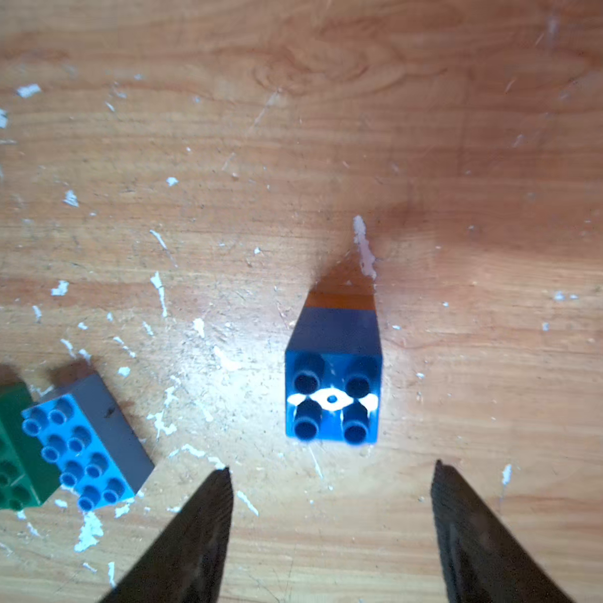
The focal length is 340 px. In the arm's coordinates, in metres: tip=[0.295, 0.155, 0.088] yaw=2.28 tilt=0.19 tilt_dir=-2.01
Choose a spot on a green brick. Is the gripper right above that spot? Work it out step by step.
Green brick: at (12, 474)
Going straight down, the gripper lands at: (338, 444)
Offset right in the picture ≈ -0.177 m
Offset up in the picture ≈ -0.064 m
Picture right, in the arm's axes = (cos(yaw), sin(yaw)) = (cos(2.28), sin(2.28)) = (-0.651, 0.759)
Picture up, in the arm's axes = (-sin(yaw), cos(yaw)) = (-0.759, -0.651)
Move = offset right × picture right + offset up × picture up = -0.177 × (-0.651, 0.759) + (-0.064) × (-0.759, -0.651) = (0.164, -0.093) m
Target = tip + move = (0.295, 0.155) + (0.164, -0.093) = (0.459, 0.062) m
Length of the move = √(0.164² + (-0.093)²) = 0.189 m
Lined up (within 0.02 m)? 0.189 ≥ 0.02, so no
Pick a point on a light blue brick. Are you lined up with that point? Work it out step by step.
Light blue brick: at (76, 421)
Going straight down, the gripper lands at: (338, 444)
Offset right in the picture ≈ -0.135 m
Offset up in the picture ≈ -0.032 m (measured in the arm's xy plane; from this camera angle, the point appears above the landing spot)
Picture right, in the arm's axes = (cos(yaw), sin(yaw)) = (cos(2.28), sin(2.28)) = (-0.651, 0.759)
Picture up, in the arm's axes = (-sin(yaw), cos(yaw)) = (-0.759, -0.651)
Move = offset right × picture right + offset up × picture up = -0.135 × (-0.651, 0.759) + (-0.032) × (-0.759, -0.651) = (0.112, -0.082) m
Target = tip + move = (0.295, 0.155) + (0.112, -0.082) = (0.407, 0.073) m
Length of the move = √(0.112² + (-0.082)²) = 0.139 m
Lined up (within 0.02 m)? 0.139 ≥ 0.02, so no
